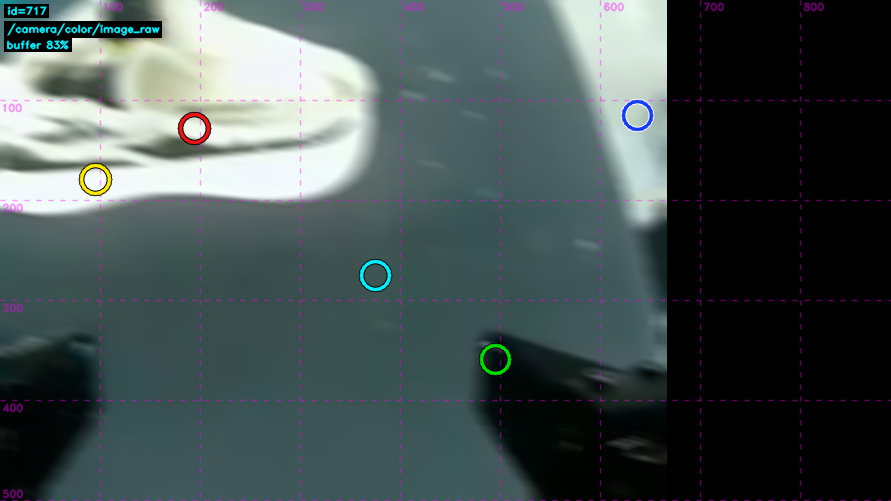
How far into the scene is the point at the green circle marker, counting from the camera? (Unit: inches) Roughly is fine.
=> about 4 inches
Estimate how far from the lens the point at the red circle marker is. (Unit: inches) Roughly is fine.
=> about 9 inches
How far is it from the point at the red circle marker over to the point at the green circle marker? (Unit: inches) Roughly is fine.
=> about 7 inches
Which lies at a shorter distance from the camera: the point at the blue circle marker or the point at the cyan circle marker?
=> the point at the cyan circle marker
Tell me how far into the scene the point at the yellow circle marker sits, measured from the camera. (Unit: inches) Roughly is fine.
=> about 11 inches
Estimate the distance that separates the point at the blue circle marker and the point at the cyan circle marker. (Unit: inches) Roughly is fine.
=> about 47 inches
